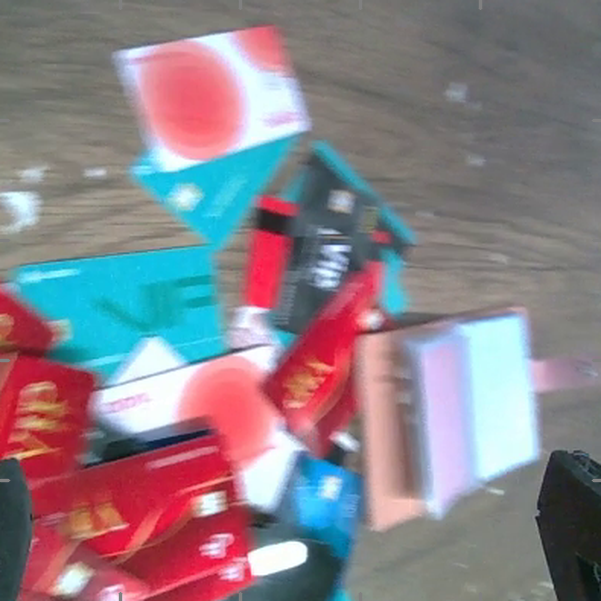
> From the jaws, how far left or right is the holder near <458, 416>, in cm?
right: 10.1 cm
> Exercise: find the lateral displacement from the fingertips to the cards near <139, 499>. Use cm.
left: 5.7 cm
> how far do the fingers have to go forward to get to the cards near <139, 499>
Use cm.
roughly 10.3 cm
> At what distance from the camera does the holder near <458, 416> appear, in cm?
roughly 34.1 cm
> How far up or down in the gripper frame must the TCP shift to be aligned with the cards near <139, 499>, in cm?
down: 10.6 cm
